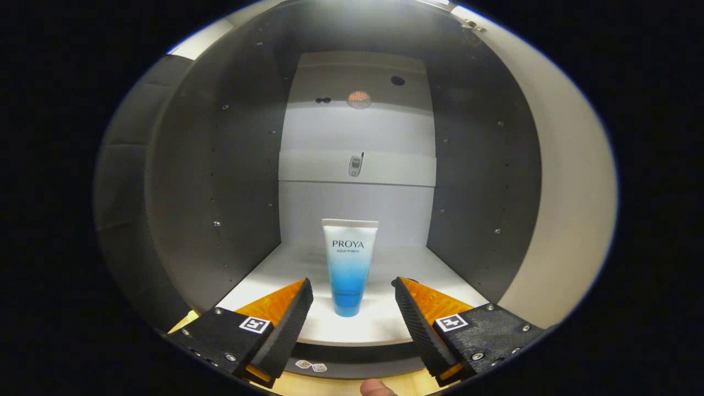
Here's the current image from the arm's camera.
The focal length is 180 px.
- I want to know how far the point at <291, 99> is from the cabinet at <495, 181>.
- Around 0.442 m.
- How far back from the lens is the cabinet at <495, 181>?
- It's about 0.184 m away.
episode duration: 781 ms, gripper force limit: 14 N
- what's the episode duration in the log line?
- The episode duration is 781 ms.
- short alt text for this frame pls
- Blue and white tube between gripper jaws
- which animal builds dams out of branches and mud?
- Beavers build dams out of branches and mud.
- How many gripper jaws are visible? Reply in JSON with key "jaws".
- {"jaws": 2}
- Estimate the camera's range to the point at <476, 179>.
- The point at <476, 179> sits about 0.226 m away.
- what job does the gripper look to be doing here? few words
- Reaching to grasp a tube
